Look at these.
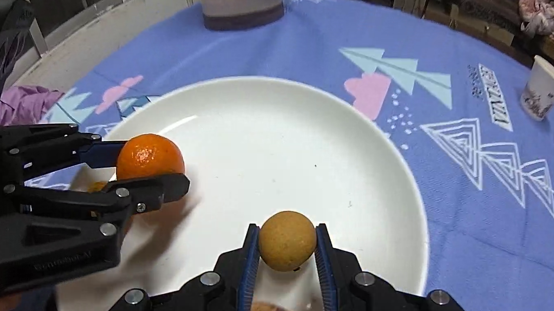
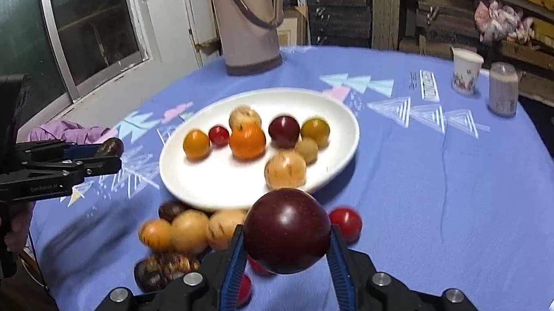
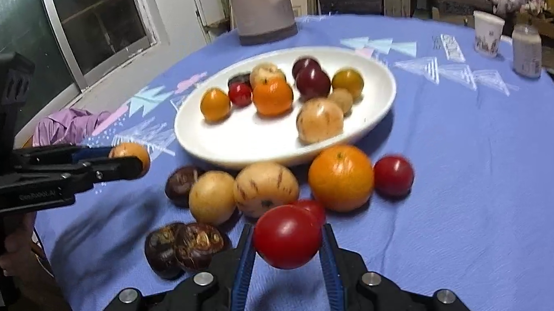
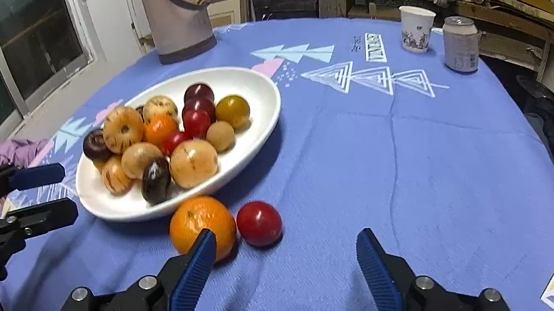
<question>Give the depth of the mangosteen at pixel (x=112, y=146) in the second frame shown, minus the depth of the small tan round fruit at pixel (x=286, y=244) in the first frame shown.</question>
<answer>11.0 centimetres</answer>
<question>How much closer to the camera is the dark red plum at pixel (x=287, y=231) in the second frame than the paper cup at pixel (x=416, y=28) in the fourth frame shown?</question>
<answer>26.2 centimetres</answer>
